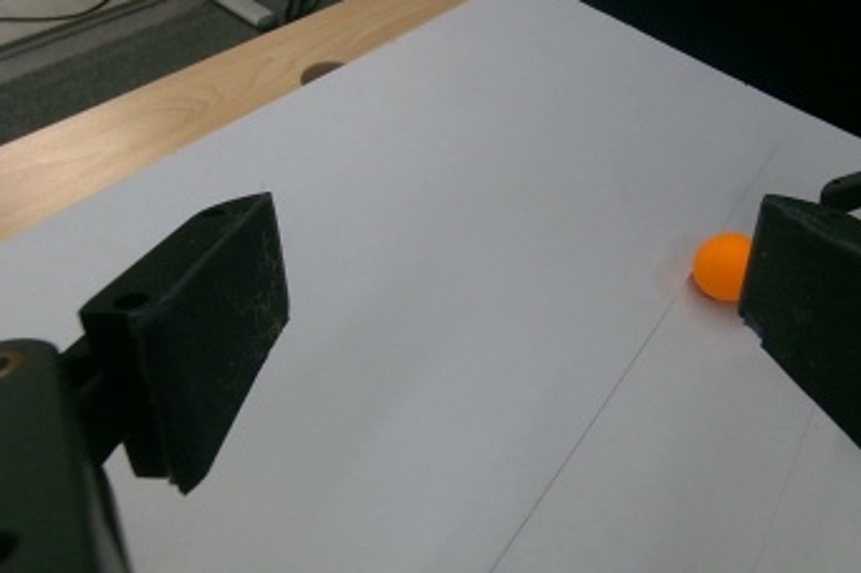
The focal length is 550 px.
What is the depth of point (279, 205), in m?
0.33
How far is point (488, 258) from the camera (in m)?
0.33
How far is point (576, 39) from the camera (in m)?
0.51
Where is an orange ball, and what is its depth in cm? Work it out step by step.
Position in the image: (718, 266)
Endpoints: (712, 296), (728, 232)
Apparent size = sqrt((728 - 712)^2 + (296 - 232)^2) = 66 px
Physical size ≈ 3.8 cm
Distance from the camera = focal length * physical size / apparent size = 550 * 3.8 / 66 = 31.7 cm
